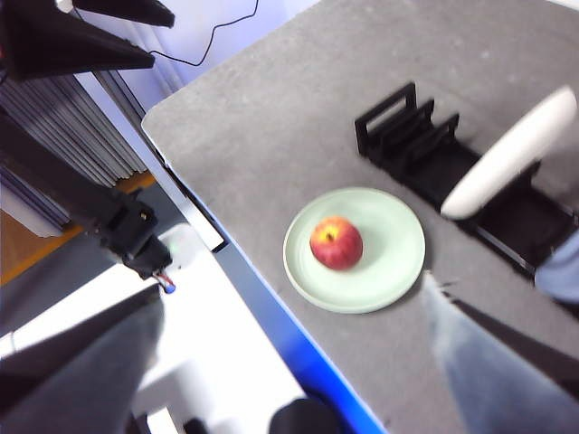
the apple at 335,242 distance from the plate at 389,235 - 102 millimetres
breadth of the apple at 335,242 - 74 millimetres
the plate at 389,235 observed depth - 597 millimetres
